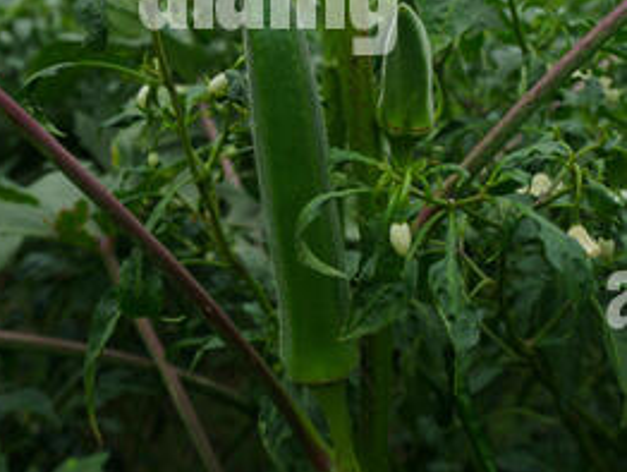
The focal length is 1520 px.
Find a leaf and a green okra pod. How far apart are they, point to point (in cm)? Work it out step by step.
Leaf: pixel (96, 348), depth ~ 49.6 cm
Green okra pod: pixel (295, 183), depth ~ 47.4 cm
Difference in the image plane ~ 8.5 cm
Depth difference = 49.6 - 47.4 = 2.2 cm
Distance = sqrt(difference in the image plane**2 + depth difference**2) = sqrt(8.5**2 + 2.2**2) = 8.8 cm
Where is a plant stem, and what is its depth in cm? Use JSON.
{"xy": [180, 401], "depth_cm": 61.8}
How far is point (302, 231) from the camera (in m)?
0.463
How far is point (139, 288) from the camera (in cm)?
49.4
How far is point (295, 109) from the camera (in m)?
0.476
